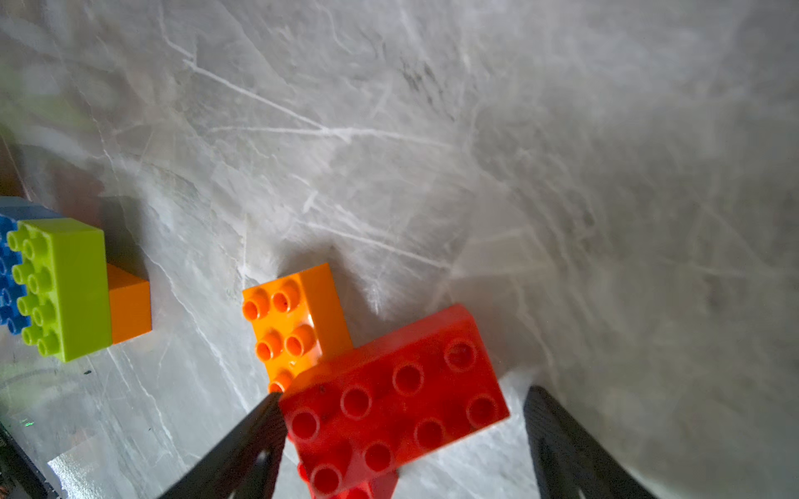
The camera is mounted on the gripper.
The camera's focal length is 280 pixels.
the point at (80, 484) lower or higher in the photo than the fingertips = Lower
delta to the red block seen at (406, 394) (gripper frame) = Right 0.2 centimeters, up 1.8 centimeters, back 0.8 centimeters
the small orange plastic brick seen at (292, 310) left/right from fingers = Left 4.1 centimeters
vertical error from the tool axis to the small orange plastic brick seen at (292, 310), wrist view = Up 2.0 centimeters
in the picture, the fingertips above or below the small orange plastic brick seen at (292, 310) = Below
